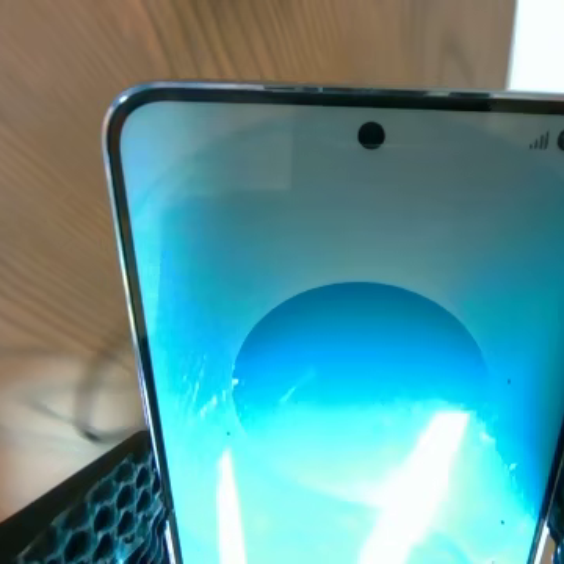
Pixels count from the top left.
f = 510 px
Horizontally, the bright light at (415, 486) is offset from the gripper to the right.
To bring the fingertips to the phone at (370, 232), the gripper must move 0cm right, 5cm up and 0cm back.
